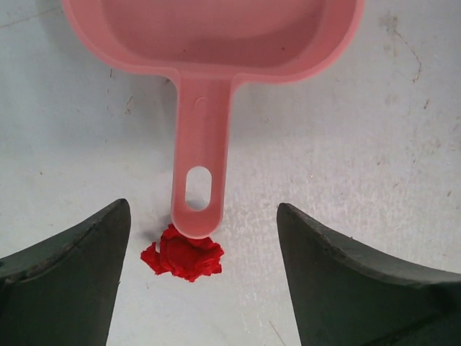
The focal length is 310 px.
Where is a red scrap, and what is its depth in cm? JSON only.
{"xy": [184, 256], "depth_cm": 19.5}
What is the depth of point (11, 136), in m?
0.19
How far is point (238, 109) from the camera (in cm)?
18.3
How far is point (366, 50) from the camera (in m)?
0.17
